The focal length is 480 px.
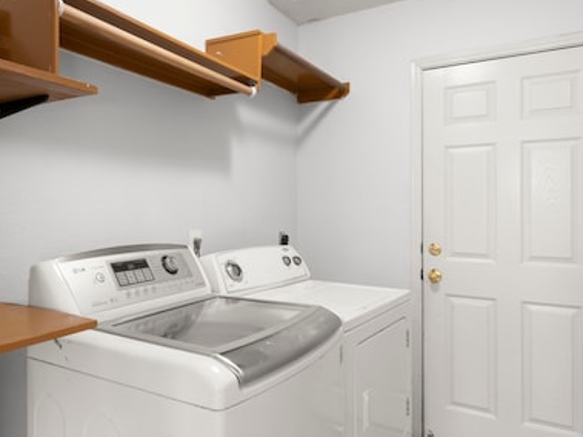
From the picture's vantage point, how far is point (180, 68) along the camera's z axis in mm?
1645

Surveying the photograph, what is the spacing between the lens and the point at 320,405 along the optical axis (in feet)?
4.66

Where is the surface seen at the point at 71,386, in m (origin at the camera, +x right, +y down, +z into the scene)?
(-0.58, 0.44, 1.23)

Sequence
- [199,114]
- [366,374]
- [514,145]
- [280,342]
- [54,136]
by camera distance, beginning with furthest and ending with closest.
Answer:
[514,145] > [199,114] > [366,374] > [54,136] > [280,342]

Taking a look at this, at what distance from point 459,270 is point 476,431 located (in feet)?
2.81

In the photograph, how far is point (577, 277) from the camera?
2549mm

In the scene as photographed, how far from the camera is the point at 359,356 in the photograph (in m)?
1.77

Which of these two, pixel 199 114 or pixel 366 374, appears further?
pixel 199 114

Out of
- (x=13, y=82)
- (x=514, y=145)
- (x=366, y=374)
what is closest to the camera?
(x=13, y=82)

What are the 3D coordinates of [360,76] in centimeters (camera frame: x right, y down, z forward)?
(41, -86, 295)

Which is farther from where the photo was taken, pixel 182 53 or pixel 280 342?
pixel 182 53

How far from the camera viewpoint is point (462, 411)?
279cm

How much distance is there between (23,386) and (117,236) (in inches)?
23.2

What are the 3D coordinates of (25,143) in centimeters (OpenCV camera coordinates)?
(-83, -23, 141)

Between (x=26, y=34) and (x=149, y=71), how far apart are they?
698mm

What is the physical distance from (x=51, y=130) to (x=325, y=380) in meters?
1.16

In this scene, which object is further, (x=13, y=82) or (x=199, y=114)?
(x=199, y=114)

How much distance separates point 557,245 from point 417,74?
3.77 feet

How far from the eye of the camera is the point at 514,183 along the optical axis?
2.65 metres

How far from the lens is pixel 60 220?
1.55 metres

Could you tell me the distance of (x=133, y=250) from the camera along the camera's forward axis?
1.59 metres

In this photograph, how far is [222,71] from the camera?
198 cm

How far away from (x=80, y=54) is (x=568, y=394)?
2.71m
